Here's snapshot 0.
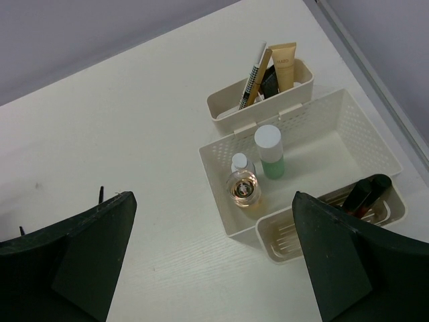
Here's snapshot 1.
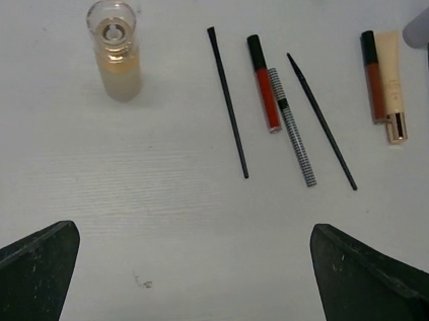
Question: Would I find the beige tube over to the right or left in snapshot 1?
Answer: right

